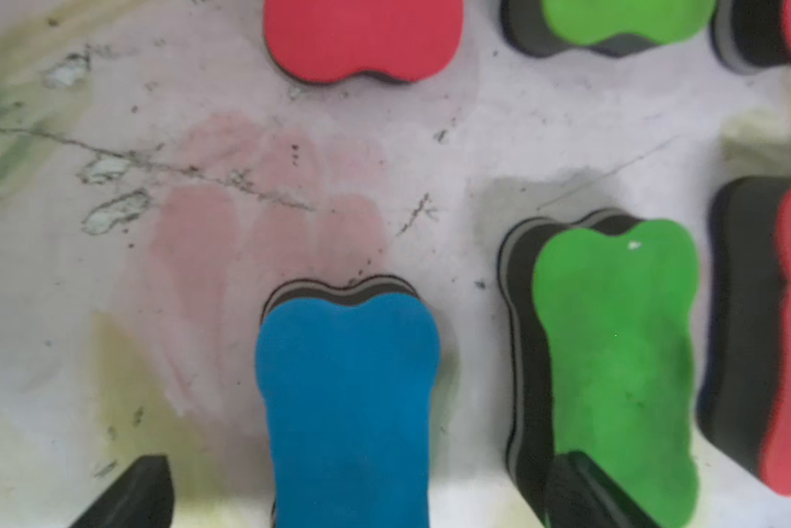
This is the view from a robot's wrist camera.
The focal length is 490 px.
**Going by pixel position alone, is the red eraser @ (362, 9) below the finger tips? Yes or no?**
no

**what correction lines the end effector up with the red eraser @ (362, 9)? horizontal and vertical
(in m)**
right: 0.000, up: 0.077

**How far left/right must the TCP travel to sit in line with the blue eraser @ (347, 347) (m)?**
left: 0.003

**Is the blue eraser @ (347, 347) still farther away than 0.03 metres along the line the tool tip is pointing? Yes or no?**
no

